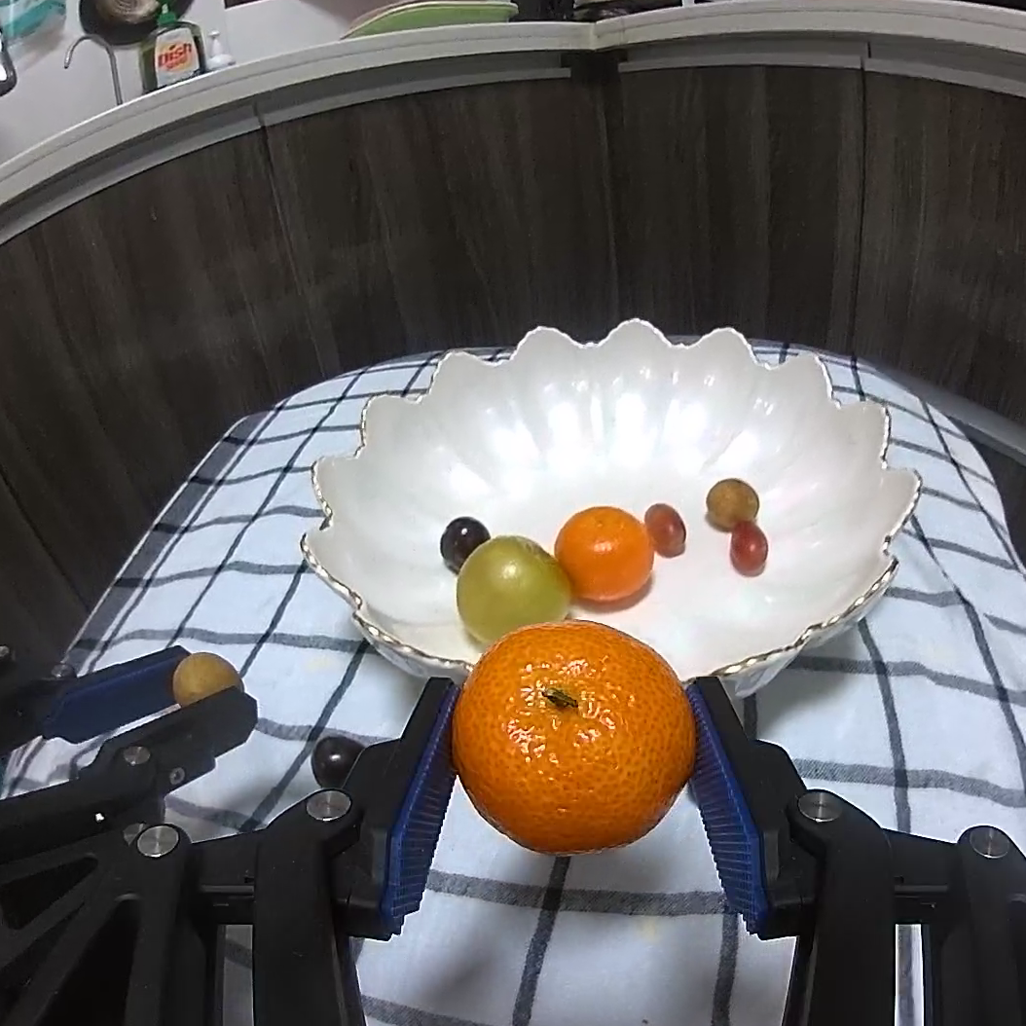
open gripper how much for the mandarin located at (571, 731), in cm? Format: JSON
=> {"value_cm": 4.4}
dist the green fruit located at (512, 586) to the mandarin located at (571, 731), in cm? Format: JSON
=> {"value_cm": 14.2}
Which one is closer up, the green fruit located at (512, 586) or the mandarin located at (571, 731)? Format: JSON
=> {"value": "mandarin"}
